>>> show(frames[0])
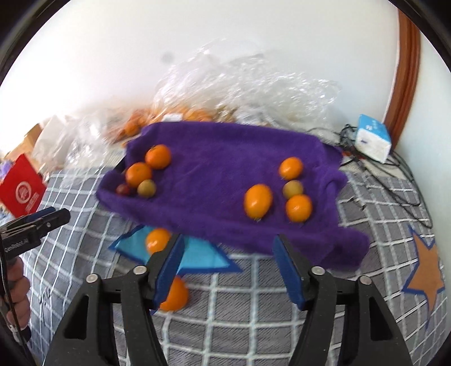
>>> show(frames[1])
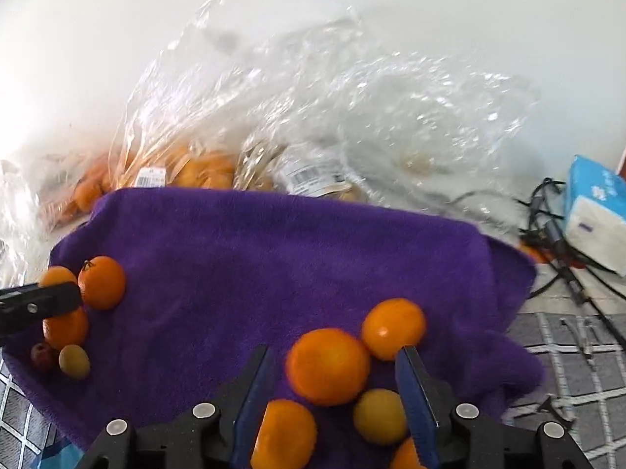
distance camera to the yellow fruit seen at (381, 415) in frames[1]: 12.8 centimeters
